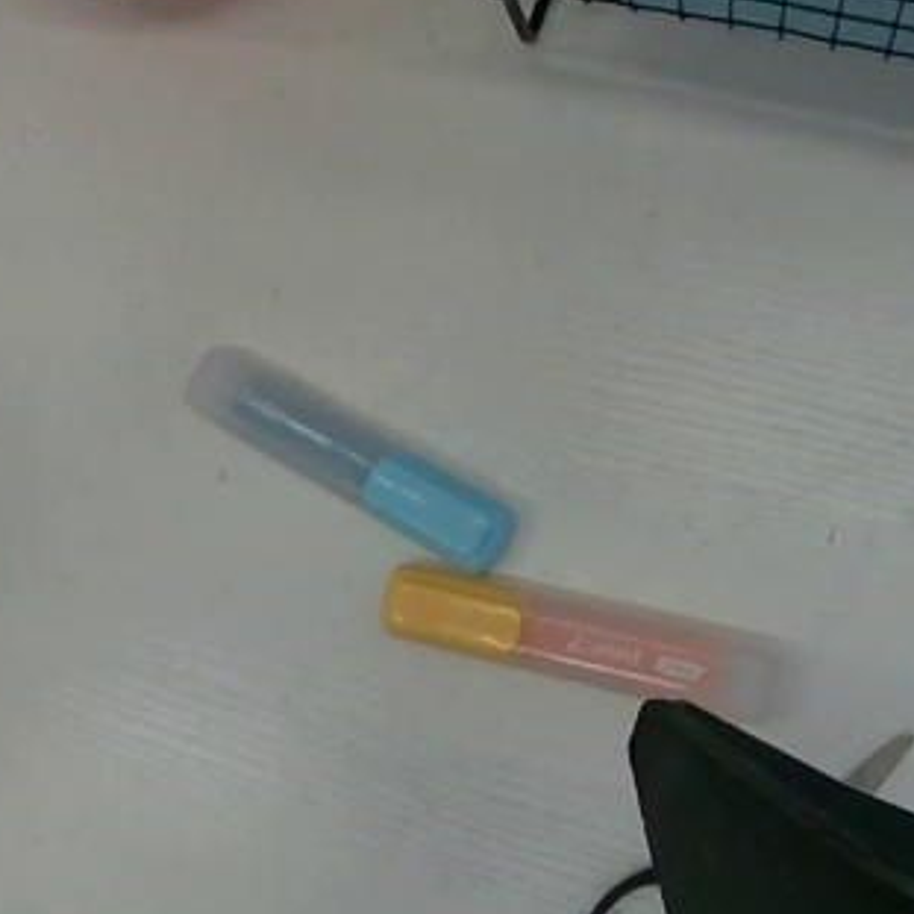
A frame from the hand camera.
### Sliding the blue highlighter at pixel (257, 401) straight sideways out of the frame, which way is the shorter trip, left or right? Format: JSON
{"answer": "left"}

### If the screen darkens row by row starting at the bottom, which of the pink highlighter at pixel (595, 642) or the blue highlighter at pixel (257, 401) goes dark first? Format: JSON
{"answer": "the pink highlighter"}

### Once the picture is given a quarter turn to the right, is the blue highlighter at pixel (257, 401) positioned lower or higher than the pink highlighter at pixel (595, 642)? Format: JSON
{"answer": "higher"}

